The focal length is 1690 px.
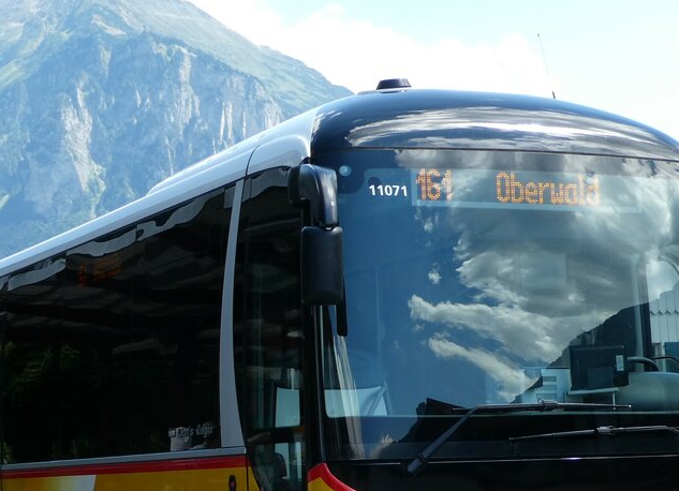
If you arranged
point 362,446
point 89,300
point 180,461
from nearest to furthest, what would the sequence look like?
point 362,446 < point 180,461 < point 89,300

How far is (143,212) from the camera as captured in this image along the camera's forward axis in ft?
35.6

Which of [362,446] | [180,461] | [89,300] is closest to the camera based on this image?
[362,446]

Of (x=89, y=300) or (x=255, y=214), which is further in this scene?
(x=89, y=300)

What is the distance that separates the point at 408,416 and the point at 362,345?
1.33 feet

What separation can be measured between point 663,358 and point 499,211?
3.66ft

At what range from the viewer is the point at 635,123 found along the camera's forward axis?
915cm

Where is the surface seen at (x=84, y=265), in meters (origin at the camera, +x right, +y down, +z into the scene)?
(-1.77, 0.14, 11.73)

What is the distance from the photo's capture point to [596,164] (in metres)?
8.80

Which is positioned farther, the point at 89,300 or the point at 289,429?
the point at 89,300

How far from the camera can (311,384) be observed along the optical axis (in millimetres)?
8046

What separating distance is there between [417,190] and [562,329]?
1.00 m

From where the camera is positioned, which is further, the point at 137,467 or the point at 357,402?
the point at 137,467

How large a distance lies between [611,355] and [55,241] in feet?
19.4

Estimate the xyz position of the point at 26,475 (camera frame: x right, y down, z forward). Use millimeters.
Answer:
(-2366, 1738, 12729)

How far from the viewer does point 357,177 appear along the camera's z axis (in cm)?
837

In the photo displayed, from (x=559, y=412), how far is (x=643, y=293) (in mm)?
850

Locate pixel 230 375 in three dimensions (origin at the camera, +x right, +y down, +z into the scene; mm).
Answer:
(-588, 700, 9049)

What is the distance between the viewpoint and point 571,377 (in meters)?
8.22

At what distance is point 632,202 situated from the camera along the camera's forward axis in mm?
8774

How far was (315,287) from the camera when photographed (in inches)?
297

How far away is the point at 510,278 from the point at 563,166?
2.42 ft

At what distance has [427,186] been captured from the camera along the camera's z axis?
8437 millimetres
